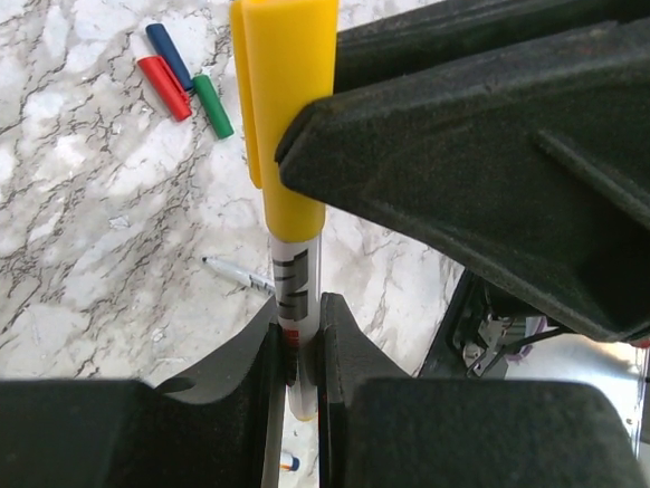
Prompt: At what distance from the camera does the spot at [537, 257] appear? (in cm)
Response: 8.2 centimeters

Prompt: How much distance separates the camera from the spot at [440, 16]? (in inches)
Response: 2.6 inches

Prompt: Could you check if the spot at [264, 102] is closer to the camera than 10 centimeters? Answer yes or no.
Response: yes

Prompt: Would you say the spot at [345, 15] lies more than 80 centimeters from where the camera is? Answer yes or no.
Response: no

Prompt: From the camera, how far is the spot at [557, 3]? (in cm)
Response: 6.5 centimeters

